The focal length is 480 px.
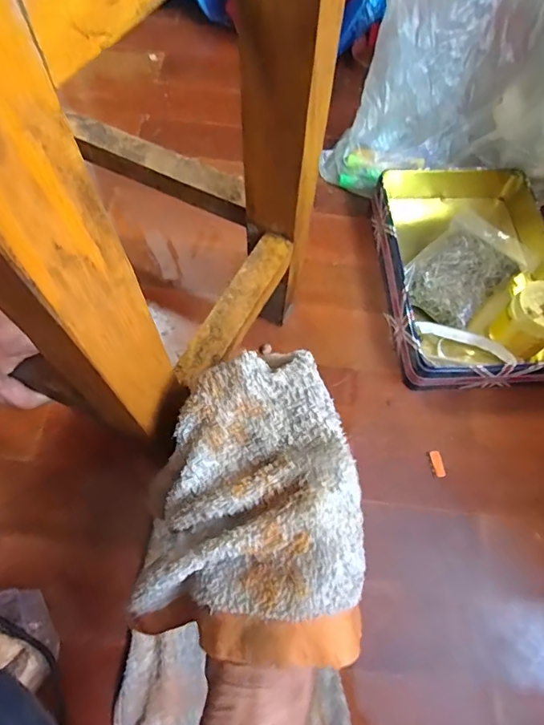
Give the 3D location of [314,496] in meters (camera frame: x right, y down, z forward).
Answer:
(0.019, 0.062, 0.220)

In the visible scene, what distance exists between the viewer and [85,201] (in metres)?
0.146

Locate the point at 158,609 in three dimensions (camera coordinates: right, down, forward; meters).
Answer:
(-0.071, 0.155, 0.299)

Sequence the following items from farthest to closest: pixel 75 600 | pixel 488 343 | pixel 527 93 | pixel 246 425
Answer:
pixel 527 93
pixel 488 343
pixel 75 600
pixel 246 425

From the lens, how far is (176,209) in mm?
614

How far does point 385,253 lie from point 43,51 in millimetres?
507

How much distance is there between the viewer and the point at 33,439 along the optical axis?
48.0cm

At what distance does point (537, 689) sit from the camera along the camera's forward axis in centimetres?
42.3

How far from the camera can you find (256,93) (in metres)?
0.291

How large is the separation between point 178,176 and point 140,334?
0.869ft

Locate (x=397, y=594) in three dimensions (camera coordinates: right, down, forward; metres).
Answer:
(0.117, 0.216, 0.444)

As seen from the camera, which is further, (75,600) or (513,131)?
(513,131)

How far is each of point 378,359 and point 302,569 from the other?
36.0cm

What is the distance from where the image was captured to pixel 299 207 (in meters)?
0.372

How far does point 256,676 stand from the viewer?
234mm

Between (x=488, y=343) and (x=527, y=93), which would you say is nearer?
(x=488, y=343)

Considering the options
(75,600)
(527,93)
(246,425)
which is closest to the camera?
(246,425)

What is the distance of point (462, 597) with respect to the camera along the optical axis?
443mm

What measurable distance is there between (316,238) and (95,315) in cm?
45.4

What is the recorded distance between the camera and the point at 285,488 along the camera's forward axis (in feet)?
0.761

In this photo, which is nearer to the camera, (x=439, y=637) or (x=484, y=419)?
(x=439, y=637)

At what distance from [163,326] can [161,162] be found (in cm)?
18.5

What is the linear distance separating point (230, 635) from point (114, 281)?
0.593 feet
